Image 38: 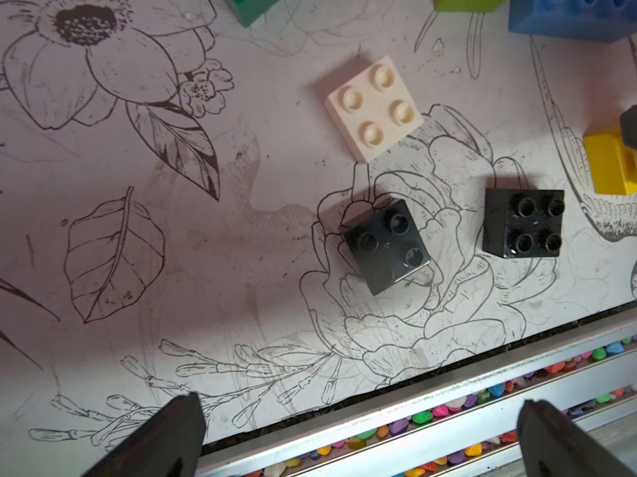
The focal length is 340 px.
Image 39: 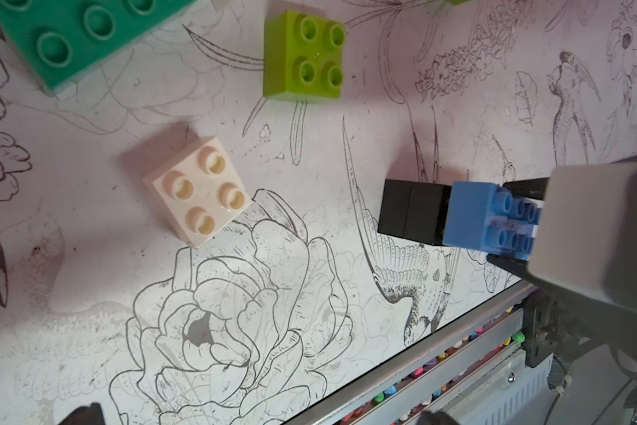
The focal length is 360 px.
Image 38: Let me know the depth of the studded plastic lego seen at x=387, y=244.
0.152 m

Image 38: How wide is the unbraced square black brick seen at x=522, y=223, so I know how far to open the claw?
0.037 m

